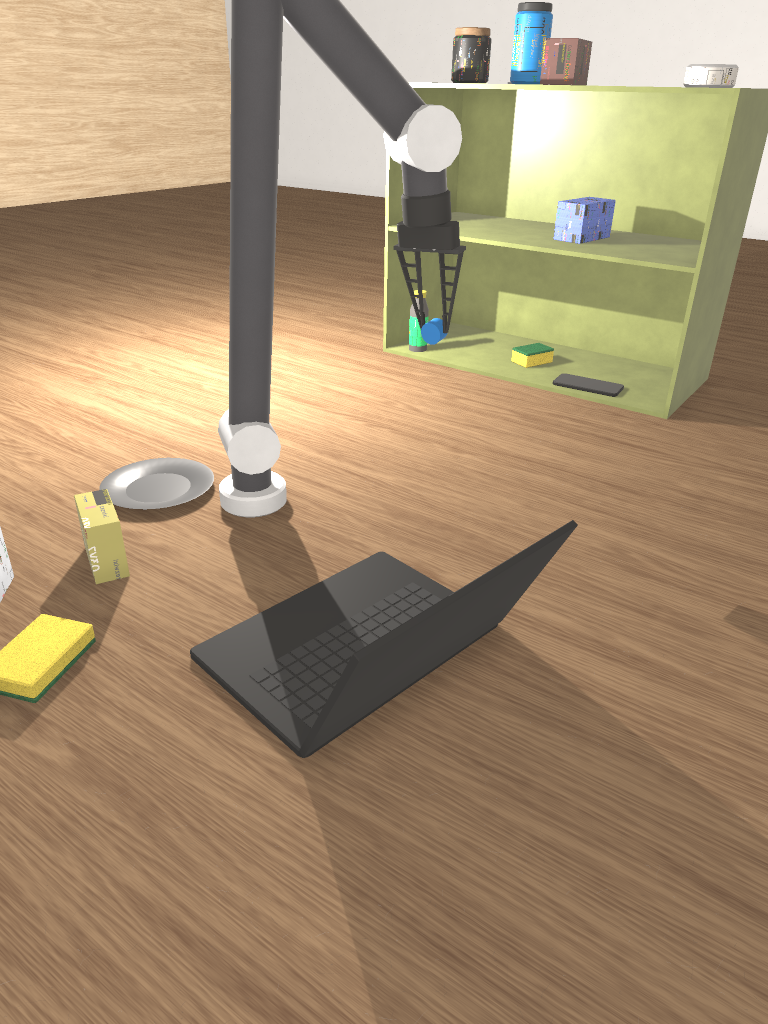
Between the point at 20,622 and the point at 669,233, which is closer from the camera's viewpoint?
the point at 20,622

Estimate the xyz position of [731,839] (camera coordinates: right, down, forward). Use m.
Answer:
(0.315, 0.297, 0.676)

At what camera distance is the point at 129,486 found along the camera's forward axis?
1233mm

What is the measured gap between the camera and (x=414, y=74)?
402.7cm

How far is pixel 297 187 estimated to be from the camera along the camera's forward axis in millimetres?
4775

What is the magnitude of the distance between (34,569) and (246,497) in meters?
0.31

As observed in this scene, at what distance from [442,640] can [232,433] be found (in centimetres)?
49.9

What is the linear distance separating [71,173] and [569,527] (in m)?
4.24

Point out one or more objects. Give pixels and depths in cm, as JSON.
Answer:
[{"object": "box", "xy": [102, 536], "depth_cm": 97.2}, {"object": "sponge", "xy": [42, 656], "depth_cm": 83.5}]

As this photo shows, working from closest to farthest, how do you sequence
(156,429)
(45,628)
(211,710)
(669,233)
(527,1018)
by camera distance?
(527,1018) < (211,710) < (45,628) < (156,429) < (669,233)

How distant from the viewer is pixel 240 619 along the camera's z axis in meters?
0.94

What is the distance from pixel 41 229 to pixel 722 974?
364.6 centimetres

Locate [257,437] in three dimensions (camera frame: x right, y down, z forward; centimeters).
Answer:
(-18.7, -11.0, 110.3)

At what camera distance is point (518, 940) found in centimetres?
59.3

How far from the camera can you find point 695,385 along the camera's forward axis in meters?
1.66

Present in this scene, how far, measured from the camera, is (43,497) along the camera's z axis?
120.4 cm

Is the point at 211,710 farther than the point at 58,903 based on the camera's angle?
Yes

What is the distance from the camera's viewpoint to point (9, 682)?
0.80m
